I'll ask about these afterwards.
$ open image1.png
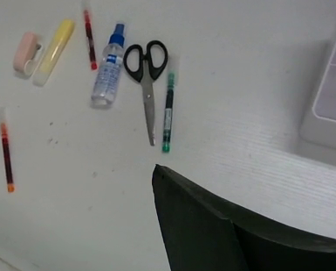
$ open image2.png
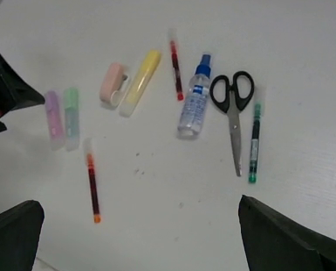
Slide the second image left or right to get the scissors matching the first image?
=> left
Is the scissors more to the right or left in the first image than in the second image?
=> left
